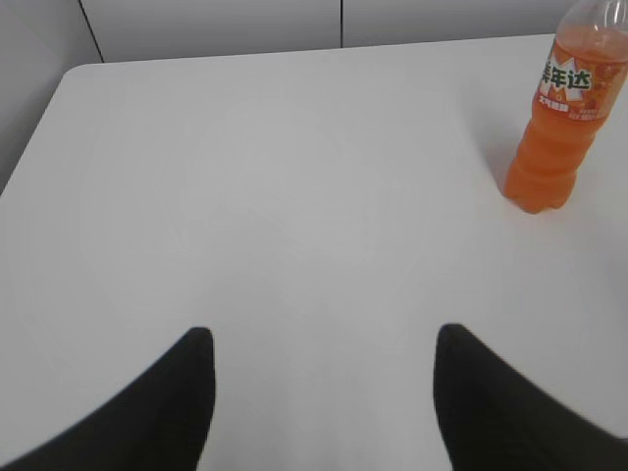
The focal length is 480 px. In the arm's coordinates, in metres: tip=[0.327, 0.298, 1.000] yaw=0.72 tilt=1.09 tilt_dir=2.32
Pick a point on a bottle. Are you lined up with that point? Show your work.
Bottle: at (585, 71)
Where the gripper would land if lowered straight down: below the picture
Offset right in the picture ≈ 0.197 m
Offset up in the picture ≈ 0.279 m
Picture right, in the arm's axes = (cos(yaw), sin(yaw)) = (cos(0.72), sin(0.72)) = (0.752, 0.659)
Picture up, in the arm's axes = (-sin(yaw), cos(yaw)) = (-0.659, 0.752)
Move = offset right * picture right + offset up * picture up = 0.197 * (0.752, 0.659) + 0.279 * (-0.659, 0.752) = (-0.036, 0.340) m
Target = tip + move = (0.327, 0.298) + (-0.036, 0.340) = (0.291, 0.638) m
Length of the move = sqrt((-0.036)^2 + 0.340^2) = 0.342 m
Lined up (within 0.02 m)? 0.342 >= 0.02, so no
